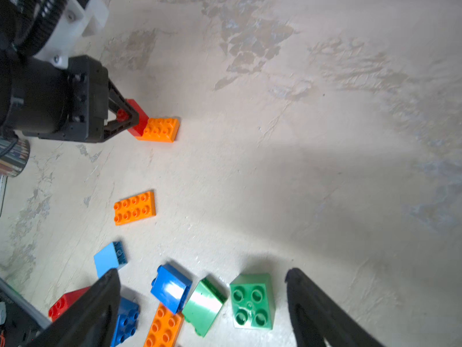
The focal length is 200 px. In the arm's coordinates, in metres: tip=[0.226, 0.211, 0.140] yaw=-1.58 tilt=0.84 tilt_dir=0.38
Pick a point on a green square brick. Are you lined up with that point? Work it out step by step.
Green square brick: at (252, 300)
Where the gripper would land if lowered straight down: (252, 258)
Error right in the picture ≈ 0.004 m
Error up in the picture ≈ -0.028 m
Picture right, in the arm's axes = (cos(yaw), sin(yaw)) = (cos(-1.58), sin(-1.58)) = (-0.009, -1.000)
Picture up, in the arm's axes = (-sin(yaw), cos(yaw)) = (1.000, -0.009)
Move = error right × picture right + error up × picture up = 0.004 × (-0.009, -1.000) + (-0.028) × (1.000, -0.009) = (-0.028, -0.004) m
Target = tip + move = (0.226, 0.211) + (-0.028, -0.004) = (0.198, 0.207) m
Length of the move = √((-0.028)² + (-0.004)²) = 0.028 m
Lined up (within 0.02 m)? 0.028 ≥ 0.02, so no
